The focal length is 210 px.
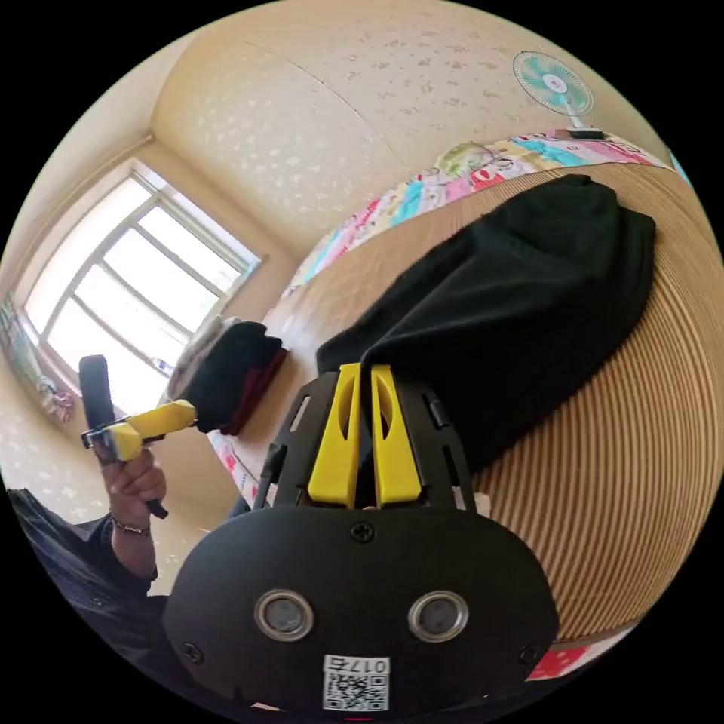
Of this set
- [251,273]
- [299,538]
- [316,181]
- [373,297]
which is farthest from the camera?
[251,273]

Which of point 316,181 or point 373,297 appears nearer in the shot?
point 373,297

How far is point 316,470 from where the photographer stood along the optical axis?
0.214 ft

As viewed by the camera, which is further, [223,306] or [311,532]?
[223,306]

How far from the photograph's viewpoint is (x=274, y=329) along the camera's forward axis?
2.868 feet

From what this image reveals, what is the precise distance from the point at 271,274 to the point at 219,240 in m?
0.62

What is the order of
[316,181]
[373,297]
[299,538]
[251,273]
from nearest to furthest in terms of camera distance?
1. [299,538]
2. [373,297]
3. [316,181]
4. [251,273]

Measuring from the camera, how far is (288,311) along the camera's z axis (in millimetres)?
878

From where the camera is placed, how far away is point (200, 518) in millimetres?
1154

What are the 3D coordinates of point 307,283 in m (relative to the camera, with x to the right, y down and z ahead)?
(-0.262, -0.402, 0.929)

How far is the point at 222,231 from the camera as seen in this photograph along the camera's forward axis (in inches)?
51.96

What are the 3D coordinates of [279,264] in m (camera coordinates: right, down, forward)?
(-0.731, -0.918, 1.639)

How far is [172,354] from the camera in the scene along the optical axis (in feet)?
3.91

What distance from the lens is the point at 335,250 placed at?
95.8cm

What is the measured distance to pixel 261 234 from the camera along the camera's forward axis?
4.994ft

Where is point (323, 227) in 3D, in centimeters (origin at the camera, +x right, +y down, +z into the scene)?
(-30.5, -110.1, 141.7)

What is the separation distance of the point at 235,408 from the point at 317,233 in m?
1.53

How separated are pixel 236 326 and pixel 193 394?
0.21 meters

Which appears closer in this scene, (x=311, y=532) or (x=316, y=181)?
(x=311, y=532)

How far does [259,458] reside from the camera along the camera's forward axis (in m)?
0.40

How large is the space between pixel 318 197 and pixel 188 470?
222.0 cm

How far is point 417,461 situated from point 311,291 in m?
0.84

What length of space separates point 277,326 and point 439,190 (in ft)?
2.84
